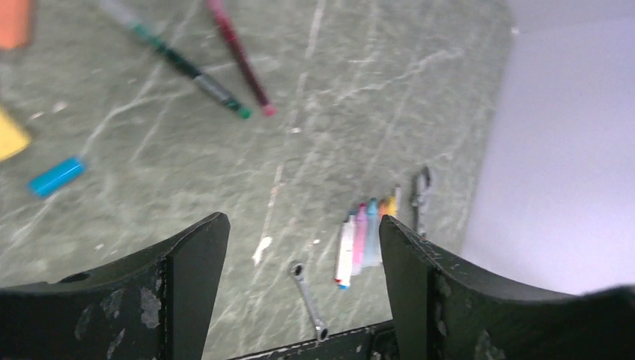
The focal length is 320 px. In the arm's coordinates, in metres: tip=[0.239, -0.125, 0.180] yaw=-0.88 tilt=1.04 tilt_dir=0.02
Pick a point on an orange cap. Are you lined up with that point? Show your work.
Orange cap: pixel (19, 25)
Spot straight below the gripper: (161, 180)
Offset right in the image ~ -0.079 m
Offset up in the image ~ 0.098 m
Image right, in the arm's axes = (cos(yaw), sin(yaw)) = (cos(-0.88), sin(-0.88)) = (0.637, -0.771)
Image up, in the arm's axes = (-sin(yaw), cos(yaw)) = (0.771, 0.637)
Move = offset right * image right + offset up * image up = -0.079 * (0.637, -0.771) + 0.098 * (0.771, 0.637) = (0.025, 0.123) m
Target = tip + move = (0.239, -0.125) + (0.025, 0.123) = (0.264, -0.002) m
Length of the move = sqrt(0.025**2 + 0.123**2) = 0.126 m
Lined up (within 0.02 m)? 0.126 >= 0.02, so no
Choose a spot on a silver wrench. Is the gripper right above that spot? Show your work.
Silver wrench: pixel (296, 268)
Spot straight below the gripper: (161, 180)
Offset right in the image ~ 0.148 m
Offset up in the image ~ -0.120 m
Image right, in the arm's axes = (cos(yaw), sin(yaw)) = (cos(-0.88), sin(-0.88)) = (0.637, -0.771)
Image up, in the arm's axes = (-sin(yaw), cos(yaw)) = (0.771, 0.637)
Move = offset right * image right + offset up * image up = 0.148 * (0.637, -0.771) + (-0.120) * (0.771, 0.637) = (0.002, -0.191) m
Target = tip + move = (0.239, -0.125) + (0.002, -0.191) = (0.241, -0.316) m
Length of the move = sqrt(0.002**2 + (-0.191)**2) = 0.191 m
Lined up (within 0.02 m)? 0.191 >= 0.02, so no
